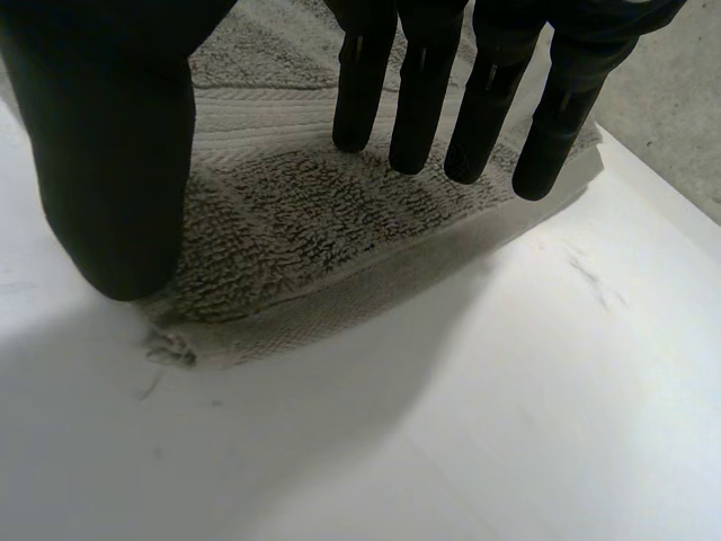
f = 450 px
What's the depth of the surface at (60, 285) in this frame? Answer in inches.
I'd say 3.6 inches.
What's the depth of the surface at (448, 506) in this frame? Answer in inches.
I'd say 4.1 inches.
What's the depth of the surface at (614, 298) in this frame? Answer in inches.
I'd say 8.7 inches.
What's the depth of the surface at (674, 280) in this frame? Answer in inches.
I'd say 11.3 inches.
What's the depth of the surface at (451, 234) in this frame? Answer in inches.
I'd say 7.0 inches.
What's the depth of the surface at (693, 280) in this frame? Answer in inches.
I'd say 12.1 inches.
